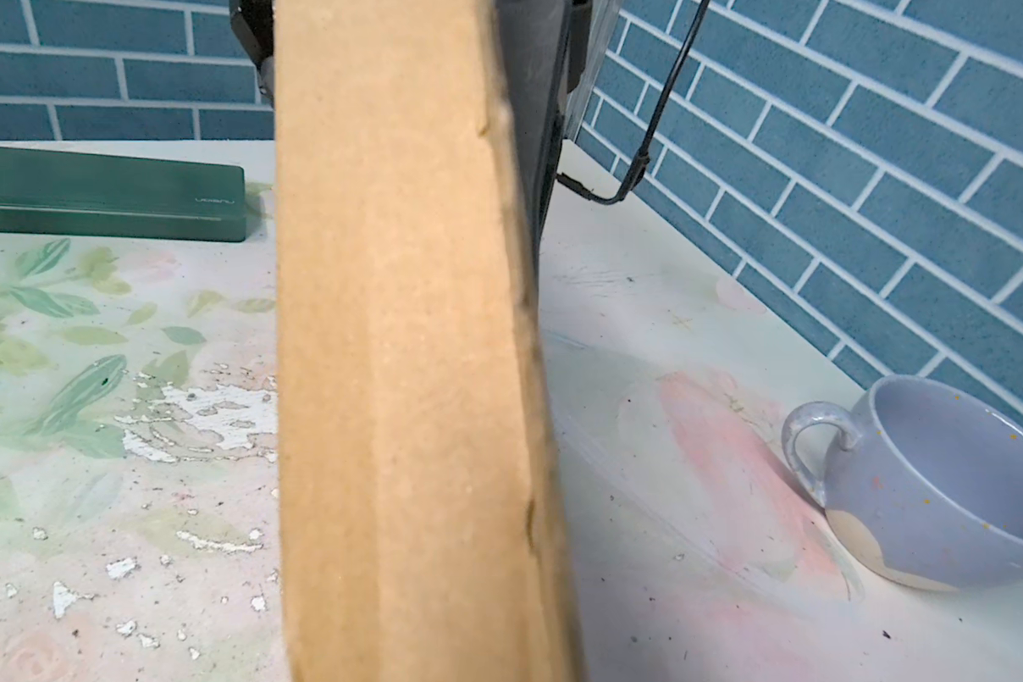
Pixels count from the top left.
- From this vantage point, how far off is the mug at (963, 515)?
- About 28.5 centimetres
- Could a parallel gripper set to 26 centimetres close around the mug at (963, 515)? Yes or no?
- Yes
